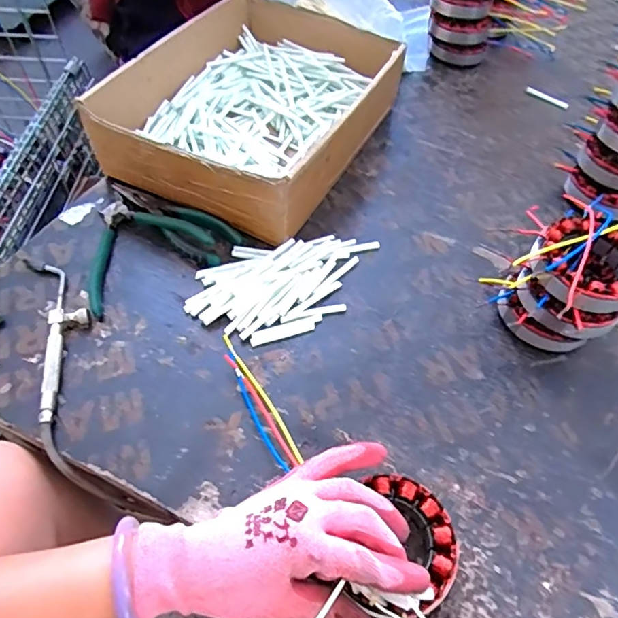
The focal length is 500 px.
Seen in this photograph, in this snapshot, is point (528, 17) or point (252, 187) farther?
point (528, 17)

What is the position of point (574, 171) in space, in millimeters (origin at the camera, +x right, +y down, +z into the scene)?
(309, -160, 569)

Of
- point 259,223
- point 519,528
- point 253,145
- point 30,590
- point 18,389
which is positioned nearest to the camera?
point 30,590

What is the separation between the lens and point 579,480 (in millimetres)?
387

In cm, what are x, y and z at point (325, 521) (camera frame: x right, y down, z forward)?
(1.0, 12.7, 30.2)

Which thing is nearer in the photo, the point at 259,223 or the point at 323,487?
the point at 323,487

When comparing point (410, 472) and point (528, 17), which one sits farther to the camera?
point (528, 17)

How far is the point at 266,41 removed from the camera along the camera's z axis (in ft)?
2.206

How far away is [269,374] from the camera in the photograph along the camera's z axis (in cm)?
43.0

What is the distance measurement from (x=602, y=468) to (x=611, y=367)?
10.1 centimetres

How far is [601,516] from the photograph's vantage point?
14.63 inches

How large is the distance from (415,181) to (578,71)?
399 mm

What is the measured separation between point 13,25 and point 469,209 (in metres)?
1.064

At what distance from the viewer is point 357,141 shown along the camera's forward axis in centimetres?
56.9

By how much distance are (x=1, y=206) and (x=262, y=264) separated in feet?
2.094

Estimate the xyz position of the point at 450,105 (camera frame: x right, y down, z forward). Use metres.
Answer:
(0.196, -0.283, 0.681)

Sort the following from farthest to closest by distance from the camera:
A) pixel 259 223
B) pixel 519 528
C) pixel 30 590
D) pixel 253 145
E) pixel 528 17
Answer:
pixel 528 17 → pixel 253 145 → pixel 259 223 → pixel 519 528 → pixel 30 590

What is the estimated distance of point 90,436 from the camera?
0.392 metres

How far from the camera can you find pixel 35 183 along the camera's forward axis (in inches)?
37.24

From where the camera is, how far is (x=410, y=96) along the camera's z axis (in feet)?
2.269

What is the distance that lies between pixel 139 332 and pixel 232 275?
0.320 feet

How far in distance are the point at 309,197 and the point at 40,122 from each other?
0.726 metres

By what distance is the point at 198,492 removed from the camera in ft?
1.219
